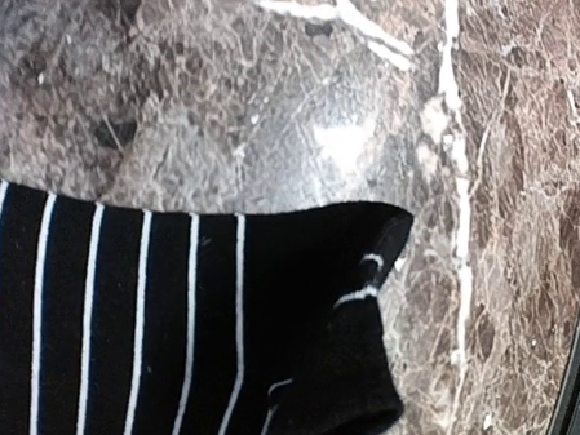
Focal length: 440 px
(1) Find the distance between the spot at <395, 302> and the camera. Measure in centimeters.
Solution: approx. 12.0 centimeters
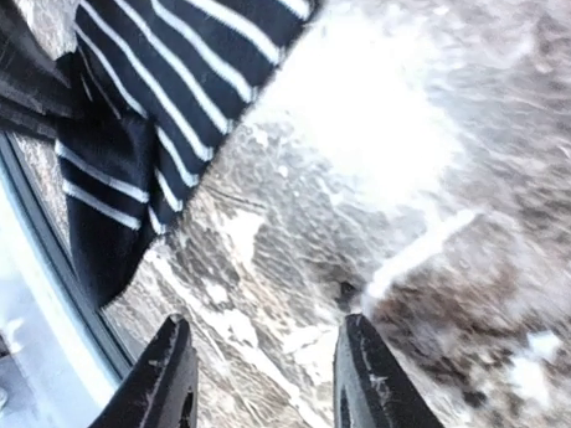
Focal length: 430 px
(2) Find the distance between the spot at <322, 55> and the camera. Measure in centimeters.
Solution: approx. 8.2 centimeters
